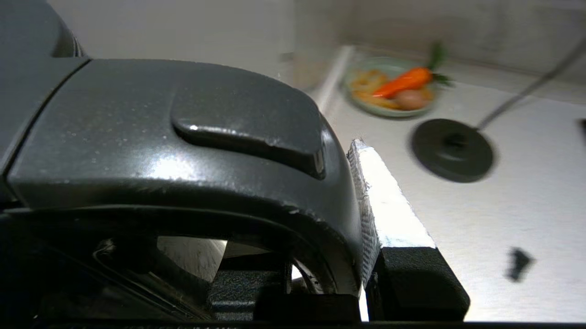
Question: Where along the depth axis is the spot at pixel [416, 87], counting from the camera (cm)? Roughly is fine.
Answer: Roughly 60 cm.

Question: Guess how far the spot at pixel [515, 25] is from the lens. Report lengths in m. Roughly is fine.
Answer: Estimated at 0.56 m.

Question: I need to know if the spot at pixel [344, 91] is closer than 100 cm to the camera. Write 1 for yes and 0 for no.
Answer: 1

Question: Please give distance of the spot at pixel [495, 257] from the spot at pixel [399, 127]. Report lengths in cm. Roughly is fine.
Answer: roughly 28 cm

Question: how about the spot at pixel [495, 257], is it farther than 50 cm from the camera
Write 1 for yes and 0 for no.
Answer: 0

